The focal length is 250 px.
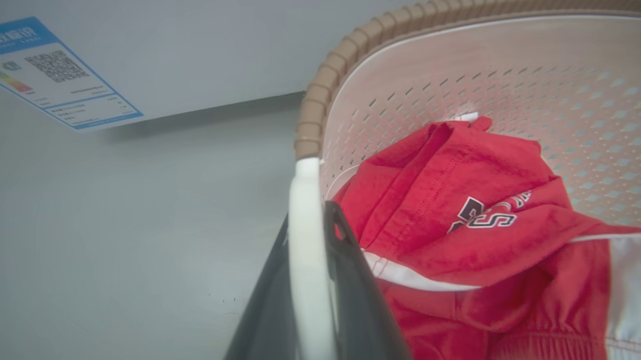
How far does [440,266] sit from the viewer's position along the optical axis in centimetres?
14.0

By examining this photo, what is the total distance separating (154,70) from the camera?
18.2 cm

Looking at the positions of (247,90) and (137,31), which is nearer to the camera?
(137,31)

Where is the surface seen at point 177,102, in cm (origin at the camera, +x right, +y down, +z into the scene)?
(-13.2, -8.4, 22.4)

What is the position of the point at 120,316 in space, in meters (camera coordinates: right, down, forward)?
(-0.184, 0.115, 0.218)

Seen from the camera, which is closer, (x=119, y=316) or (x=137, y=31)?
(x=137, y=31)

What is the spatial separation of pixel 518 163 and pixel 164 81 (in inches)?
10.61

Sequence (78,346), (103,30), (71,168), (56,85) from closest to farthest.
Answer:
1. (103,30)
2. (56,85)
3. (78,346)
4. (71,168)

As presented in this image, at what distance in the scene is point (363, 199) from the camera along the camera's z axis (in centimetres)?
17.1

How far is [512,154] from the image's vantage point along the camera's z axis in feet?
0.52

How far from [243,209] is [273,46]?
0.498ft

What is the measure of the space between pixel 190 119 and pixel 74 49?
0.407 ft

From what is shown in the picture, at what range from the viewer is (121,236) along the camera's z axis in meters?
0.24

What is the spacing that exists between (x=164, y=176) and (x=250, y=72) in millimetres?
145

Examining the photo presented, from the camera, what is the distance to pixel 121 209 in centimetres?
24.4

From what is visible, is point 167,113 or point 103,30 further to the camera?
point 167,113

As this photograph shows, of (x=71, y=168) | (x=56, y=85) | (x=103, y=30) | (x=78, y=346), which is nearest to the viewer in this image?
(x=103, y=30)

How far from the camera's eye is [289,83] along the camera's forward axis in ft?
0.75

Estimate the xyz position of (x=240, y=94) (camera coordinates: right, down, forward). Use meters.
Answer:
(-0.076, -0.093, 0.231)

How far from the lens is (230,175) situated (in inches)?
10.24

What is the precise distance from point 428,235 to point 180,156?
25.3 cm

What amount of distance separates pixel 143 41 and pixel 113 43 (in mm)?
19

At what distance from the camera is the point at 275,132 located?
0.901 feet
